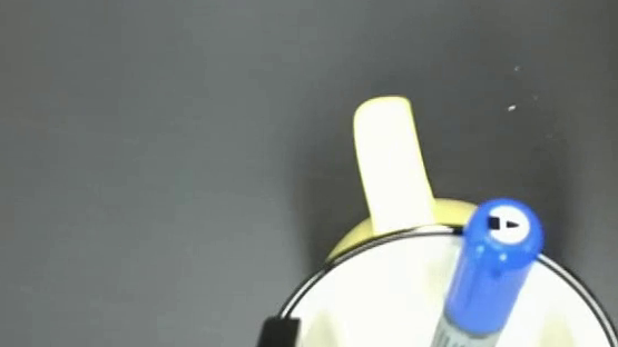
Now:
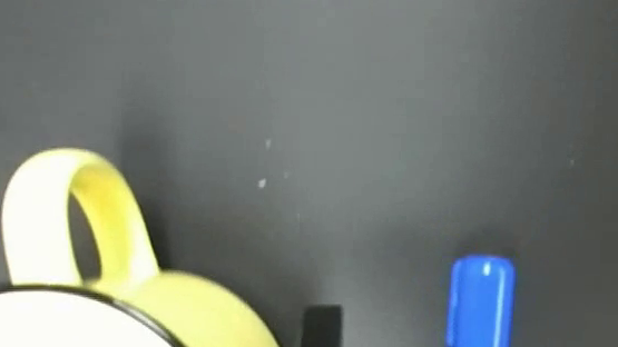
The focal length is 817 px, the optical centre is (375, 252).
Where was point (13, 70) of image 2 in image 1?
[259, 13]
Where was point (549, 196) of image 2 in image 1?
out of view
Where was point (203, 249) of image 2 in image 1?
[456, 175]
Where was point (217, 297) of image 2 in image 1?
hidden
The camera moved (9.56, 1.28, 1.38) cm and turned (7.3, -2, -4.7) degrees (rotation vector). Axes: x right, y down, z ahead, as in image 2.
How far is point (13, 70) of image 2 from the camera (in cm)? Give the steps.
Same point in image 1: (259, 13)
Lens distortion: small
Without the rotation = (259, 13) rotated by (-7.3, 2, 4.7) degrees = (306, 116)
Parallax in x = 306 - 13 = 293 px
Pixels from centre = 306 - 375 = -69 px
Depth = (focal length · move right - pixels from centre · move ahead) / parallax = (817 · 9.56 - (-69) · 1.38) / 293 = (7810.52 - (-95.22)) / 293 = 7905.74 / 293 = 27.0 cm
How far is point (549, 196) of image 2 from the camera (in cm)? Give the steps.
Same point in image 1: out of view, so can't triangulate
Depth ≈ 25.8 cm
